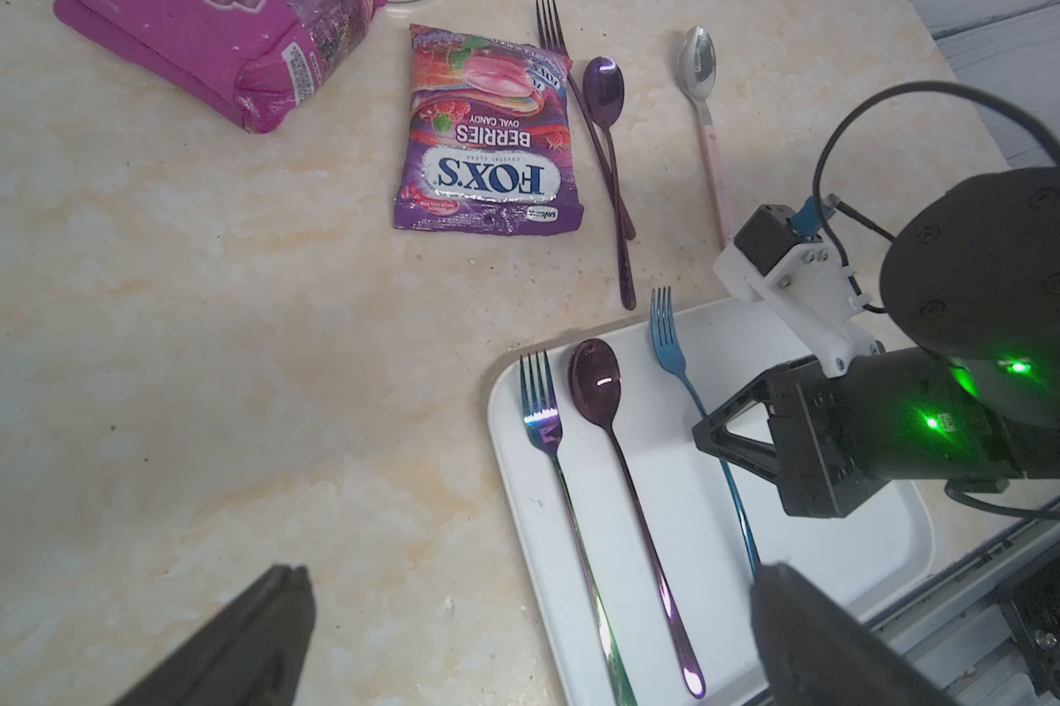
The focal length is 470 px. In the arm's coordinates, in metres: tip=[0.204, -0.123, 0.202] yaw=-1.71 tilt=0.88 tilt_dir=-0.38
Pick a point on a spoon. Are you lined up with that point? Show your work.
Spoon: pixel (595, 386)
Spot straight below the gripper: (417, 524)
Gap right in the picture ≈ 0.105 m
Gap up in the picture ≈ 0.073 m
Picture right, in the arm's axes = (cos(yaw), sin(yaw)) = (cos(-1.71), sin(-1.71)) = (-0.139, -0.990)
Picture up, in the arm's axes = (-sin(yaw), cos(yaw)) = (0.990, -0.139)
Move = gap right · picture right + gap up · picture up = 0.105 · (-0.139, -0.990) + 0.073 · (0.990, -0.139) = (0.058, -0.114) m
Target = tip + move = (0.204, -0.123) + (0.058, -0.114) = (0.262, -0.237) m
Length of the move = √(0.058² + (-0.114)²) = 0.128 m
Lined up (within 0.02 m)? 0.128 ≥ 0.02, so no
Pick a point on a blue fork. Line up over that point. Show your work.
Blue fork: pixel (670, 342)
Spot straight below the gripper: (417, 524)
Gap right in the picture ≈ 0.172 m
Gap up in the picture ≈ 0.109 m
Picture right, in the arm's axes = (cos(yaw), sin(yaw)) = (cos(-1.71), sin(-1.71)) = (-0.139, -0.990)
Picture up, in the arm's axes = (-sin(yaw), cos(yaw)) = (0.990, -0.139)
Move = gap right · picture right + gap up · picture up = 0.172 · (-0.139, -0.990) + 0.109 · (0.990, -0.139) = (0.084, -0.185) m
Target = tip + move = (0.204, -0.123) + (0.084, -0.185) = (0.288, -0.308) m
Length of the move = √(0.084² + (-0.185)²) = 0.203 m
Lined up already (within 0.02 m)? 0.203 ≥ 0.02, so no
